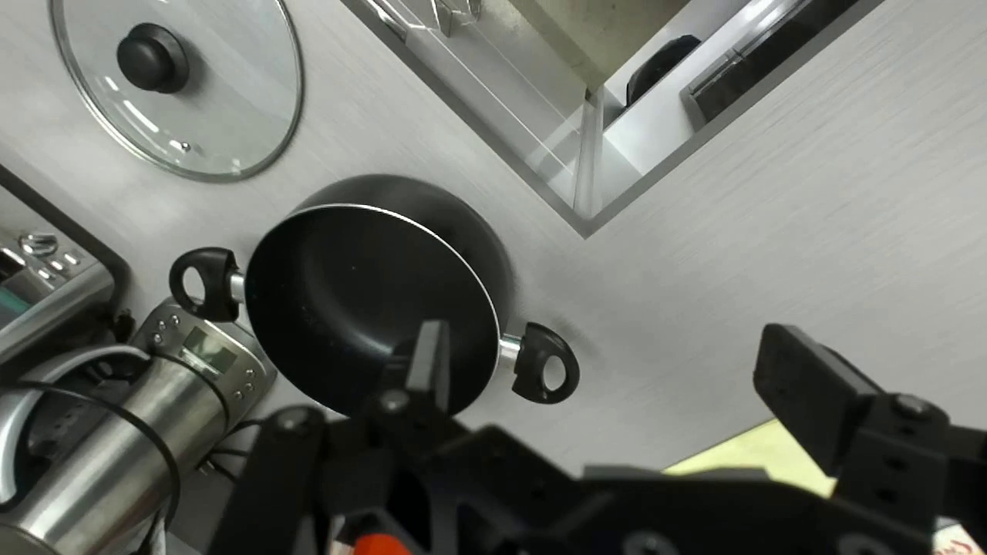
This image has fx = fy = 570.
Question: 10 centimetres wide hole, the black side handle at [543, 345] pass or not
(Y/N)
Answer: Y.

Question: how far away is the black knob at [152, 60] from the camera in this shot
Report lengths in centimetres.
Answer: 47.5 centimetres.

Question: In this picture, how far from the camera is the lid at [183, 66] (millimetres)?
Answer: 496 millimetres.

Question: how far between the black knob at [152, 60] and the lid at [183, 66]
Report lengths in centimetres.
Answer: 2.6 centimetres.

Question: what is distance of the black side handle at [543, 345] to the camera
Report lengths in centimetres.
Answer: 48.3 centimetres.

